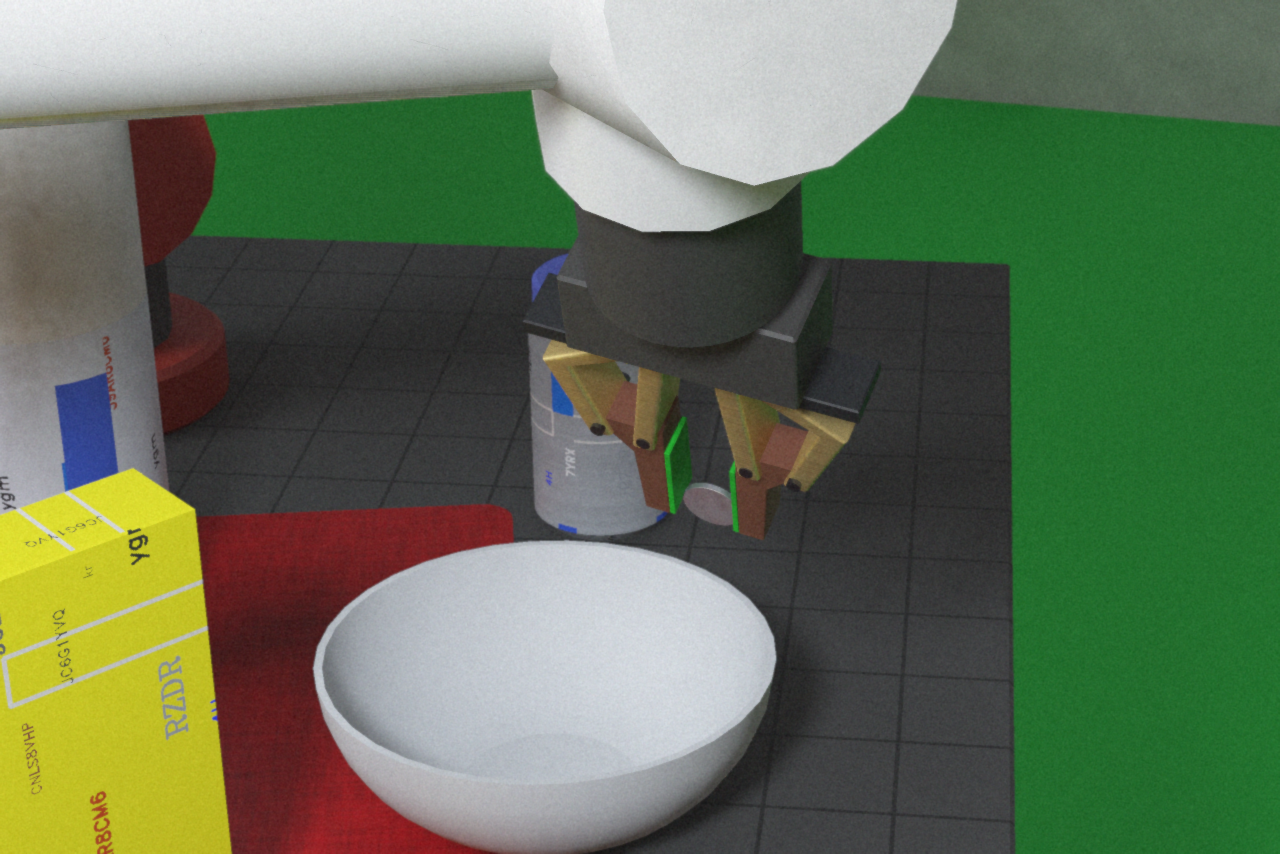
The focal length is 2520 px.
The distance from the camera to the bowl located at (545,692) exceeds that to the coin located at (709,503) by 0.20 meters.
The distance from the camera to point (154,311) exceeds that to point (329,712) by 0.34 meters.
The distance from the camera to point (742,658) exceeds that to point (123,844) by 0.15 meters.
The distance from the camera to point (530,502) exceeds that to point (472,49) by 0.60 meters.
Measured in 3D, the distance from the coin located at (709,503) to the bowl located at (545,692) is 0.22 meters.
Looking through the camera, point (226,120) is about 4.39 meters away.
